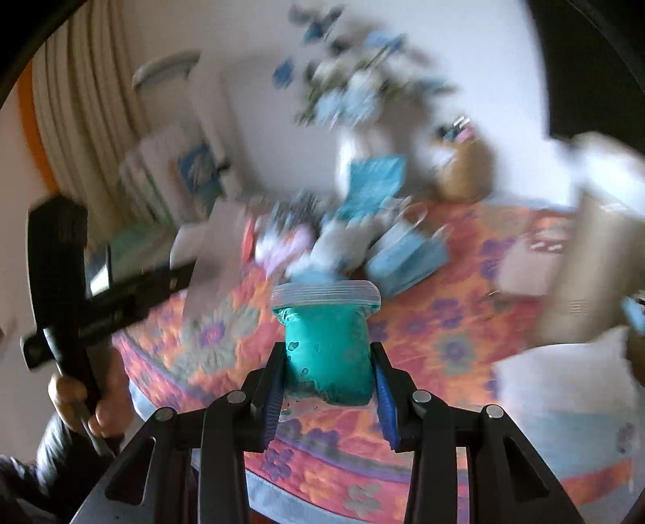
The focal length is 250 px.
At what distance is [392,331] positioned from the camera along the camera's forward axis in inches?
9.43

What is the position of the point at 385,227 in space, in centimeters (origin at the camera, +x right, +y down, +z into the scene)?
(7.7, -7.5, 30.5)

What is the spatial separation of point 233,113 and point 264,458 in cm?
69.9

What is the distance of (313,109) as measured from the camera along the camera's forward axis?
382mm

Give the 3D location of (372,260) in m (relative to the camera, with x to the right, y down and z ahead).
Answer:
(0.055, -0.030, 0.287)

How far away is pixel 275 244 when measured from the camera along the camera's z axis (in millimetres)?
362

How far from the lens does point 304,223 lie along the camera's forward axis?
1.142 feet

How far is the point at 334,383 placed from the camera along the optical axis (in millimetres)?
94

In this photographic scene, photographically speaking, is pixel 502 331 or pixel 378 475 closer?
pixel 378 475

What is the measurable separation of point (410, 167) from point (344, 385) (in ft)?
1.624

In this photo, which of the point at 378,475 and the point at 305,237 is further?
the point at 305,237

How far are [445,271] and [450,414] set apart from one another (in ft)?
0.821

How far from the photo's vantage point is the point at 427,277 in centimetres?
28.1

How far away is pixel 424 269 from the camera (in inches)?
10.73

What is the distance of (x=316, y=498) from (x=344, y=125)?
461 mm

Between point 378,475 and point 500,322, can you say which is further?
point 500,322

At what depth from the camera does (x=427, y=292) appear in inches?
10.41

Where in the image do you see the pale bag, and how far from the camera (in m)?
(218, 250), 0.145 m
